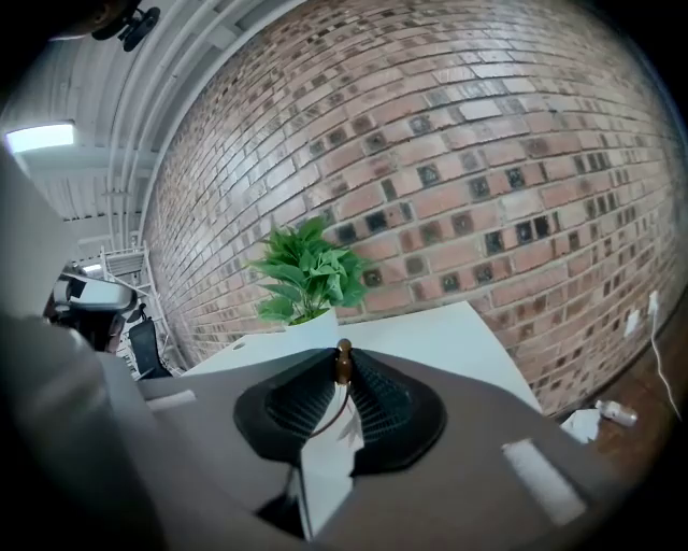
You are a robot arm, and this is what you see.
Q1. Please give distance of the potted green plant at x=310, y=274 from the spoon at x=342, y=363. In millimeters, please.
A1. 192

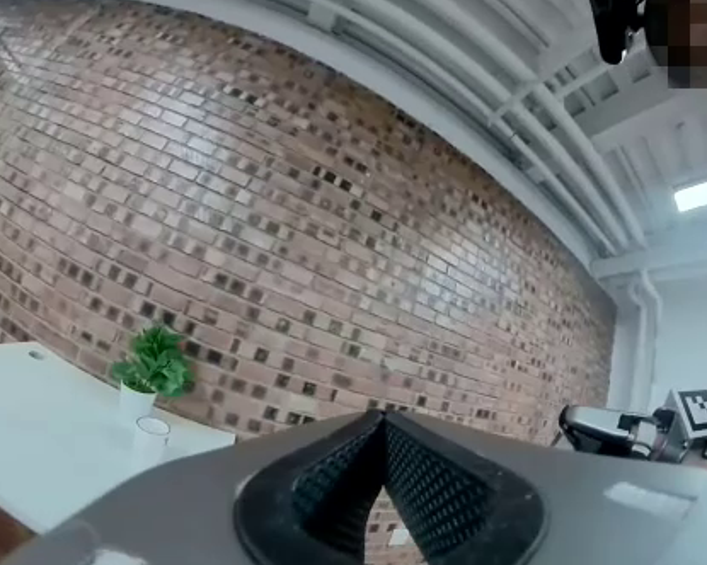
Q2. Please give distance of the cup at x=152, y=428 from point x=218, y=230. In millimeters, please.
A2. 639

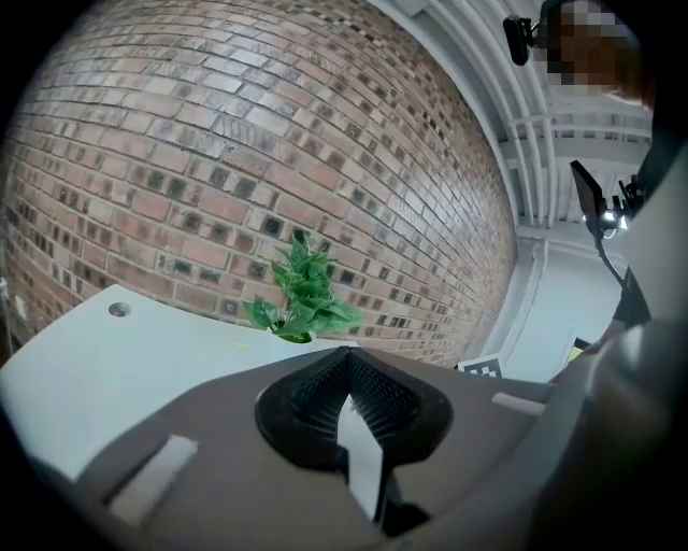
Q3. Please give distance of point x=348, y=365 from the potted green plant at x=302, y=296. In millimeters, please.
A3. 229

